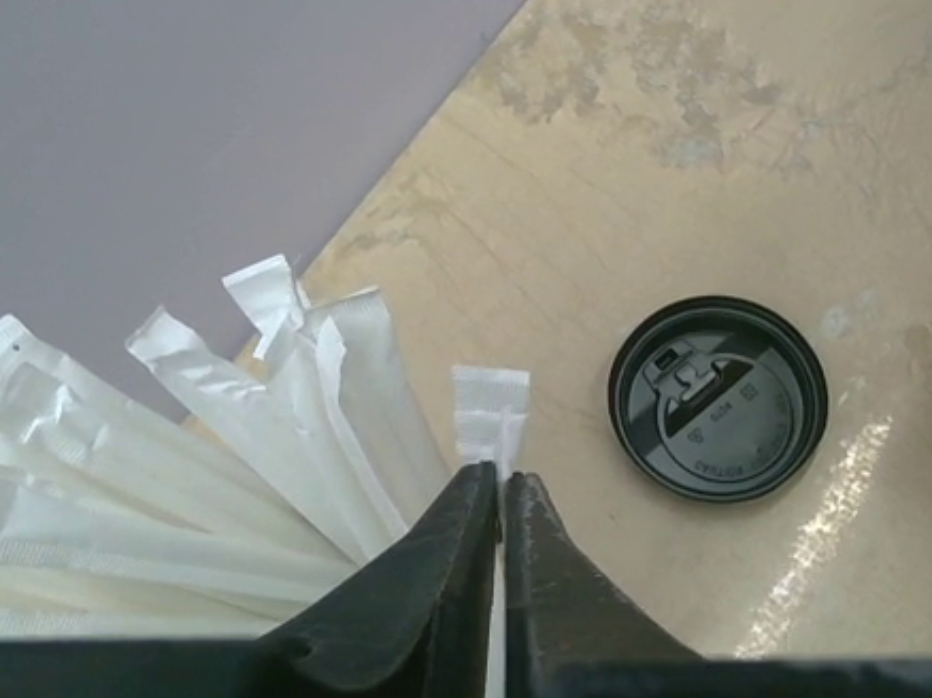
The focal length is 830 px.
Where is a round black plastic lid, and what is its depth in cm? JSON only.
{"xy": [718, 403], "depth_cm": 36.7}
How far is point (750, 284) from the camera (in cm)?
39.7
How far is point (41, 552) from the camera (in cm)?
15.3
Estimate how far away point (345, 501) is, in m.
0.165
